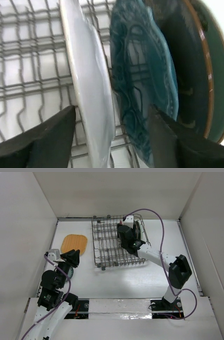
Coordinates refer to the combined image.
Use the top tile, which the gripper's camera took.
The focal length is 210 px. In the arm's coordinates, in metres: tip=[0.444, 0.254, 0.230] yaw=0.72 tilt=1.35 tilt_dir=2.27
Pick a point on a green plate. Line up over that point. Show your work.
Green plate: pixel (219, 71)
Where the gripper would land: (108, 152)
Gap right in the image ≈ 0.090 m
Gap up in the image ≈ 0.036 m
Image right, in the arm's axes = (cos(yaw), sin(yaw)) = (cos(0.72), sin(0.72)) = (0.752, 0.659)
Image up, in the arm's axes = (-sin(yaw), cos(yaw)) = (-0.659, 0.752)
Move = gap right · image right + gap up · image up = 0.090 · (0.752, 0.659) + 0.036 · (-0.659, 0.752) = (0.044, 0.086) m
Target = tip + move = (0.444, 0.254) + (0.044, 0.086) = (0.488, 0.340) m
Distance to move = √(0.044² + 0.086²) = 0.097 m
Lined up before moving (within 0.02 m)? 0.097 ≥ 0.02, so no
